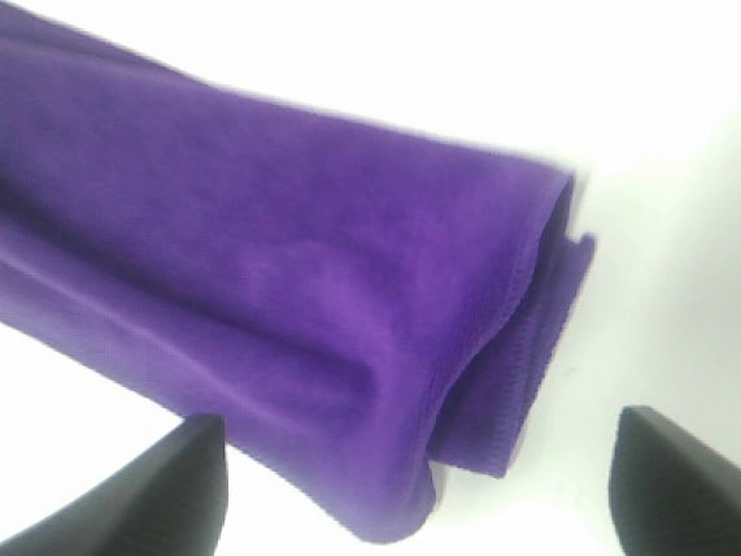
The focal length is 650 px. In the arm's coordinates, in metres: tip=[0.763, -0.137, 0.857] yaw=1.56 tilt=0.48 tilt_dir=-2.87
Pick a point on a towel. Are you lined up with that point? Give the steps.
Towel: at (353, 289)
Going straight down, the gripper lands at: (450, 409)
Offset right in the picture ≈ -0.032 m
Offset up in the picture ≈ 0.041 m
Picture right, in the arm's axes = (cos(yaw), sin(yaw)) = (cos(1.56), sin(1.56)) = (0.011, 1.000)
Picture up, in the arm's axes = (-sin(yaw), cos(yaw)) = (-1.000, 0.011)
Move = offset right * picture right + offset up * picture up = -0.032 * (0.011, 1.000) + 0.041 * (-1.000, 0.011) = (-0.041, -0.032) m
New position = tip + move = (0.763, -0.137) + (-0.041, -0.032) = (0.722, -0.169) m
Length of the move = sqrt((-0.041)^2 + (-0.032)^2) = 0.052 m
Lined up (within 0.02 m)? 0.052 >= 0.02, so no
